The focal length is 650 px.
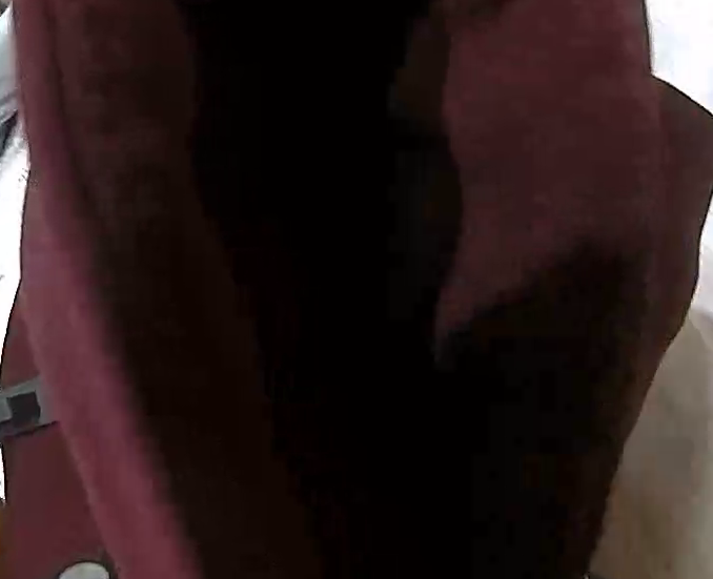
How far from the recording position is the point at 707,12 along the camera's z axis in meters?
0.233

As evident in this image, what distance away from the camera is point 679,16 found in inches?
9.56

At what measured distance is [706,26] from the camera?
233 millimetres

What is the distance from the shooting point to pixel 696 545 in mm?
189

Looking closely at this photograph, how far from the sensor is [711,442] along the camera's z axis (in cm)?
19.7

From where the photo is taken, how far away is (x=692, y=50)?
0.237 metres

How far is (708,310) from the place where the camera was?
21.3 centimetres

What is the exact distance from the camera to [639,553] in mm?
203
